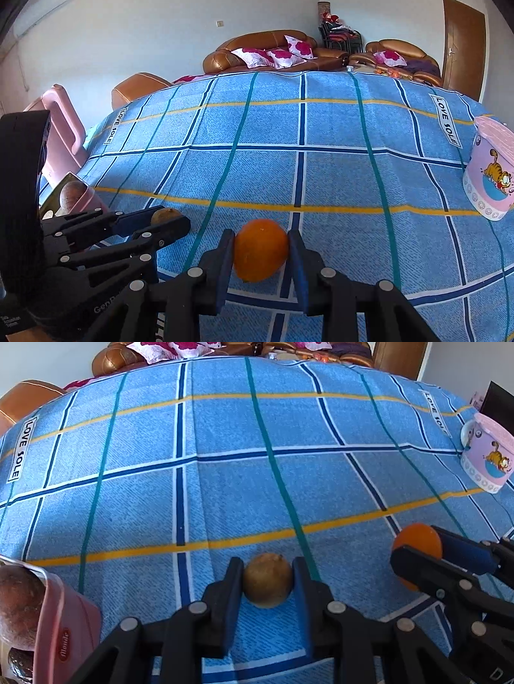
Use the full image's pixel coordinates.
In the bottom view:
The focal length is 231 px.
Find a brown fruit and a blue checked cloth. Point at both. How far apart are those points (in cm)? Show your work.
Brown fruit: pixel (269, 580), depth: about 10.4 cm
Blue checked cloth: pixel (237, 475), depth: about 17.7 cm
Gap across the image: about 6.4 cm
Depth gap = 17.7 - 10.4 = 7.3 cm
Distance = sqrt(gap across the image^2 + depth gap^2) = sqrt(6.4^2 + 7.3^2) = 9.7 cm
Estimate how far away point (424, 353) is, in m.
2.590
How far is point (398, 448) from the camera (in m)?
0.230
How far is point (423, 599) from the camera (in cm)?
12.1
